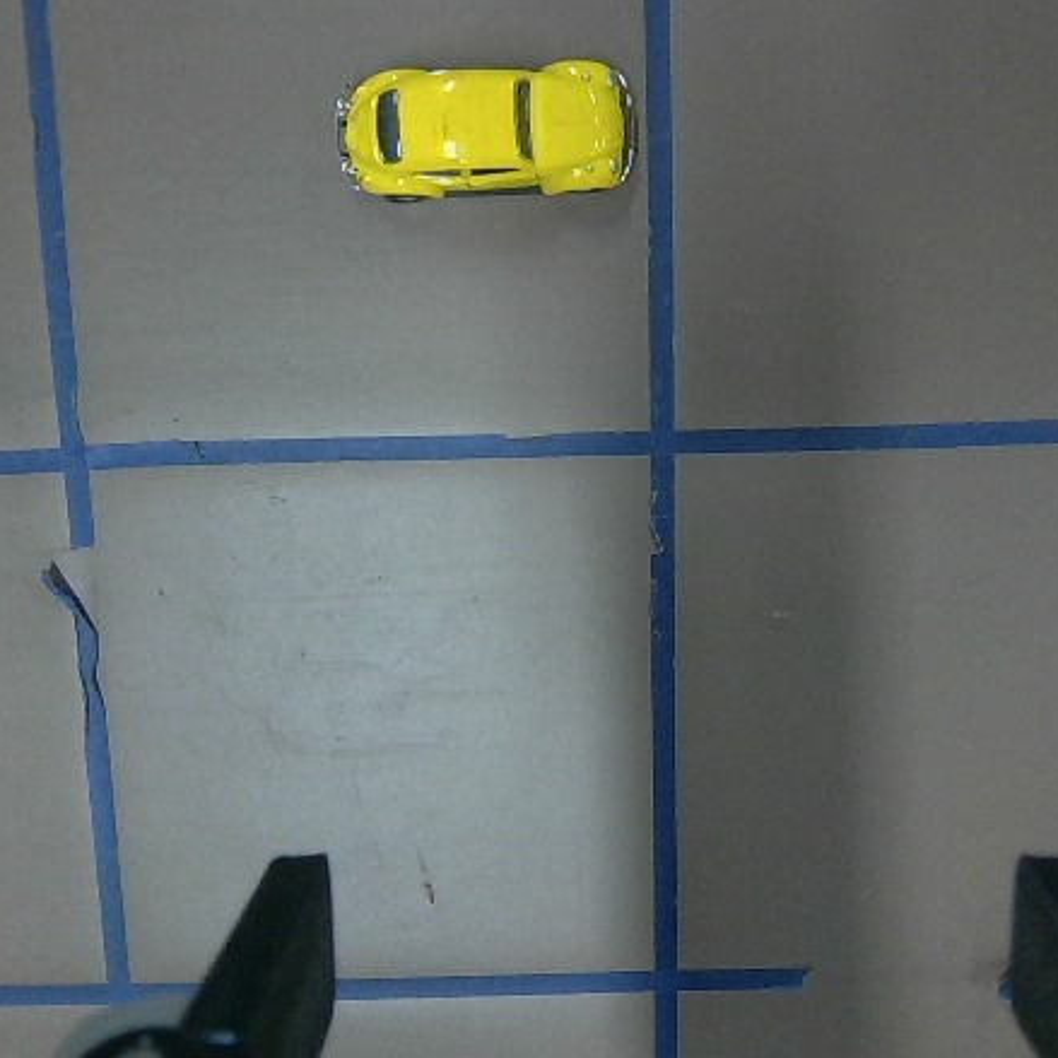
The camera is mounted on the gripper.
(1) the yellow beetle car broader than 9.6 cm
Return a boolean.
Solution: False
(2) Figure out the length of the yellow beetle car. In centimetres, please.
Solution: Along its longest axis, the yellow beetle car measures 11.3 cm.
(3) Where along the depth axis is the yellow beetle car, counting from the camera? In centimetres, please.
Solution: Looking through the camera, the yellow beetle car is about 41.3 cm away.
